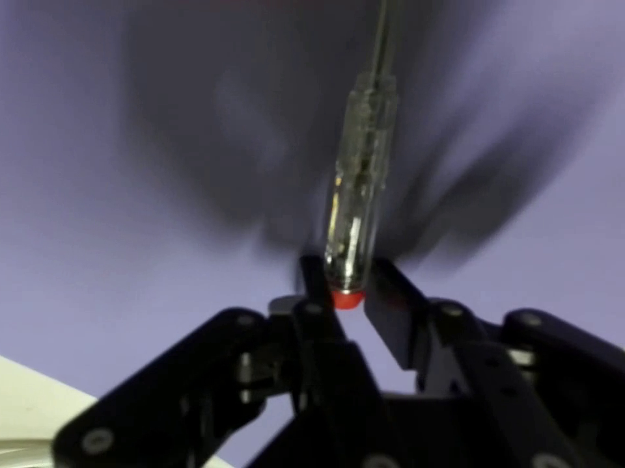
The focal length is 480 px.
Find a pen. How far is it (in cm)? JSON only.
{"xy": [356, 214], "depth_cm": 15.2}
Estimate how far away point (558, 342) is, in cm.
11.2
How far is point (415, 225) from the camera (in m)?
0.165
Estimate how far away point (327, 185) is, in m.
0.158
